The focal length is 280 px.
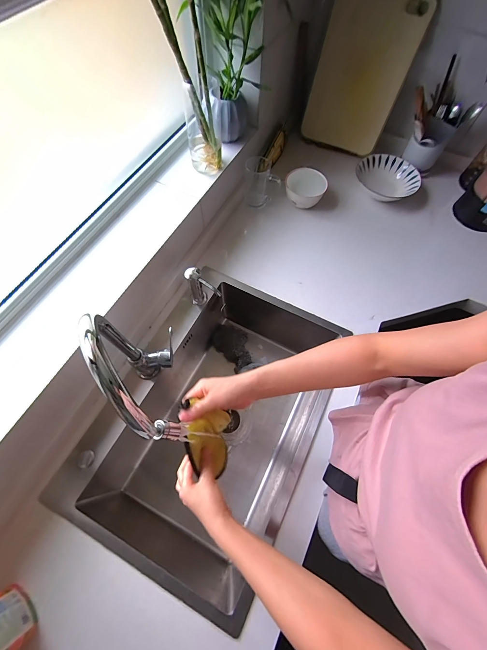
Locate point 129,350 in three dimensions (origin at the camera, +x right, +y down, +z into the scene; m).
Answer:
(-0.224, 0.051, 0.549)

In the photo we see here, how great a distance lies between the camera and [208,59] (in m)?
0.68

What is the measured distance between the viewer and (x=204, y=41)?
25.93 inches

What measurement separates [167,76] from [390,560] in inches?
34.07

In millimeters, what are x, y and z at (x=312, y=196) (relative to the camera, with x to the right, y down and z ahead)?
(205, -381, 825)

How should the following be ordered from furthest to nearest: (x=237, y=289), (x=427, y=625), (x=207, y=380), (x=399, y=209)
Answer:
(x=399, y=209), (x=237, y=289), (x=207, y=380), (x=427, y=625)

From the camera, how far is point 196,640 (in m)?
0.47

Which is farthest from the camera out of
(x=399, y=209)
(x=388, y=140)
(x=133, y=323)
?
(x=388, y=140)

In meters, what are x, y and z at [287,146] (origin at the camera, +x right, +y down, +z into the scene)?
(0.157, -0.630, 0.988)

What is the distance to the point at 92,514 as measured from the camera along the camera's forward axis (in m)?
0.56

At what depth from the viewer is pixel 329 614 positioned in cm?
33.2

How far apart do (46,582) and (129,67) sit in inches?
40.97

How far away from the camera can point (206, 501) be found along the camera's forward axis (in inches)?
18.44

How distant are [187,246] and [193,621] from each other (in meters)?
0.78

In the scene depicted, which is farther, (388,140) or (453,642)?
(388,140)

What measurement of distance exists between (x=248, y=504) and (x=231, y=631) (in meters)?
0.27

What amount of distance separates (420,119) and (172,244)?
2.643ft

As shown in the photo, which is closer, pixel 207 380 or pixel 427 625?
pixel 427 625

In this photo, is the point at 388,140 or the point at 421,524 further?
the point at 388,140

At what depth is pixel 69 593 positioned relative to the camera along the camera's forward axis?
1.682 ft

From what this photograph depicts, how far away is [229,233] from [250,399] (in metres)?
0.71

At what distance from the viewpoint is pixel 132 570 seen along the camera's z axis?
0.52 meters

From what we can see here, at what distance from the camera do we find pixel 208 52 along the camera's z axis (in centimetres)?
66.5
